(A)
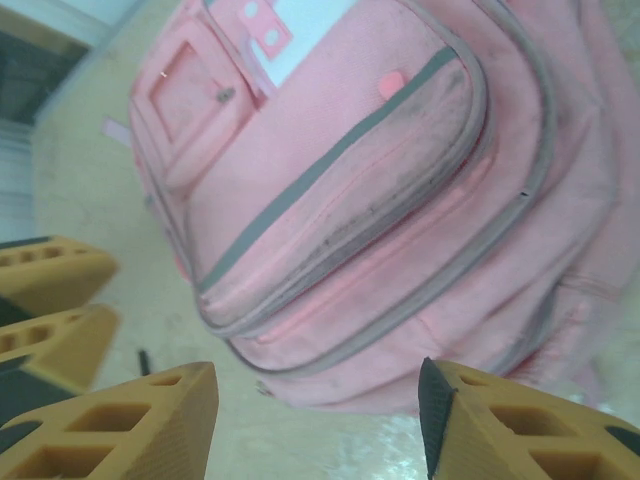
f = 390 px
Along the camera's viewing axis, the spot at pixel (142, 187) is 52.0cm out.
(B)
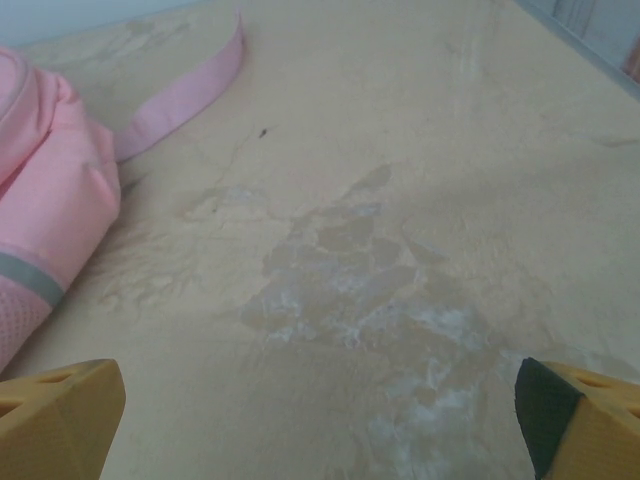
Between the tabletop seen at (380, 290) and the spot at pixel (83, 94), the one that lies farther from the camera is the spot at pixel (83, 94).
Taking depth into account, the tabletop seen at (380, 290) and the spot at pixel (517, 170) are 10.6cm apart.
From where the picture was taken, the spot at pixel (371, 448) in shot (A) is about 31.2cm away.
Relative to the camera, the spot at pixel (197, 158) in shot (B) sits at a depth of 25.6cm.
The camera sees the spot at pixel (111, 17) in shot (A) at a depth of 63.4cm.
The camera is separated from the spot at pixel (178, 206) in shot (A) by 34.3cm.
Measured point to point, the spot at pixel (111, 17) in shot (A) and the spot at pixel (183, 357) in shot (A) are 56.4cm apart.
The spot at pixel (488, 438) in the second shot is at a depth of 13.7cm.
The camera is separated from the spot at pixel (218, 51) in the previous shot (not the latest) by 32.6cm.
